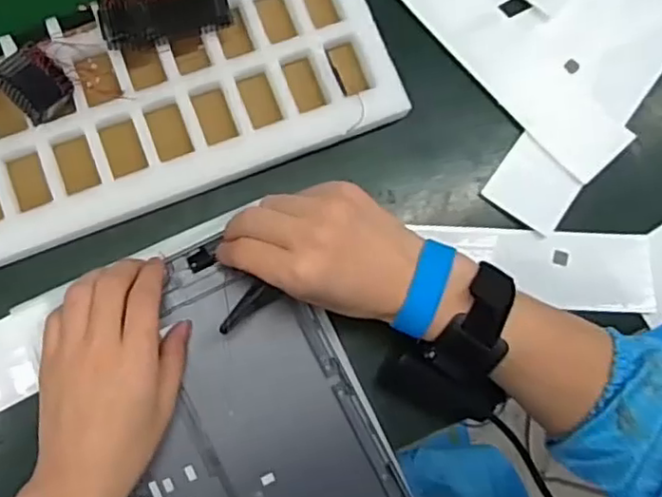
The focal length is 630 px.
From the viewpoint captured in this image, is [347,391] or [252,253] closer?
[252,253]

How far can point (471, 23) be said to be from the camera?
0.513 m

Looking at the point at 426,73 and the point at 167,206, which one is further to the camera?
the point at 426,73

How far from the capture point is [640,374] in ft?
1.270

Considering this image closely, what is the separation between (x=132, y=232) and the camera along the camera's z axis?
43.5 centimetres

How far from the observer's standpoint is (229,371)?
43.5cm

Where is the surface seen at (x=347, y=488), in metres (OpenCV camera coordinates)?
(0.008, 0.161, 0.436)

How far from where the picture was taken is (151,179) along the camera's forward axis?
16.87 inches

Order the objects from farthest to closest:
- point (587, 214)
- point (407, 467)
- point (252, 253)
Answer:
point (407, 467), point (587, 214), point (252, 253)

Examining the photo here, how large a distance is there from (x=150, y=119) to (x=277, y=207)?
133 mm

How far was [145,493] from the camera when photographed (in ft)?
1.342

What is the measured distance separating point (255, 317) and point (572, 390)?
0.650 ft

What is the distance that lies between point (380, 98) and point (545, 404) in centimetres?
22.7

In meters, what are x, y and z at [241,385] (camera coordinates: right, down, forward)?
(-0.063, 0.095, 0.436)

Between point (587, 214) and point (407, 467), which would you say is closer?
point (587, 214)

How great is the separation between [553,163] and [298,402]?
0.257 metres

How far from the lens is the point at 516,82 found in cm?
51.3

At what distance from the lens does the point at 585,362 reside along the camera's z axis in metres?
0.404

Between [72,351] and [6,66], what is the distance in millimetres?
196

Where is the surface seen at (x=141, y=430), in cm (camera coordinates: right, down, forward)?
(-11.4, 11.0, 36.7)

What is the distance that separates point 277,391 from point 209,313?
0.072 m

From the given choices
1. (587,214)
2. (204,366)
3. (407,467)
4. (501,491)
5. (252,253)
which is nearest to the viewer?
(252,253)

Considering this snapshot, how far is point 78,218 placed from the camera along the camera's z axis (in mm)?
416
